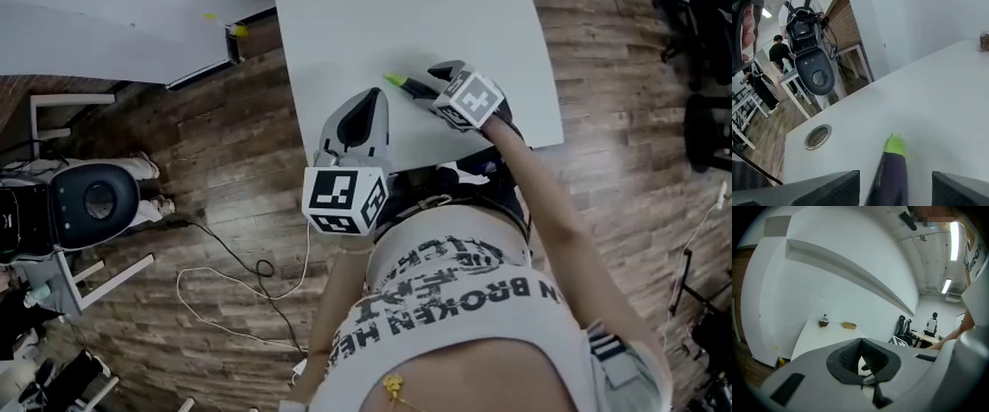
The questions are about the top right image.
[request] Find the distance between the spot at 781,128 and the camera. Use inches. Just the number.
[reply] 99.4
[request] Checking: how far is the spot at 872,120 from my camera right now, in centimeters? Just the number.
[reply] 24.1
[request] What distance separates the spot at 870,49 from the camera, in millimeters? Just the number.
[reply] 1183
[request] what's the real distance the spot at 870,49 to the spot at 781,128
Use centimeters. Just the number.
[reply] 247.4
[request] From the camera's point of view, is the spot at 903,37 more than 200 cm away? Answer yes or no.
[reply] No
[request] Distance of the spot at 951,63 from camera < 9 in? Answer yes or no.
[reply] No
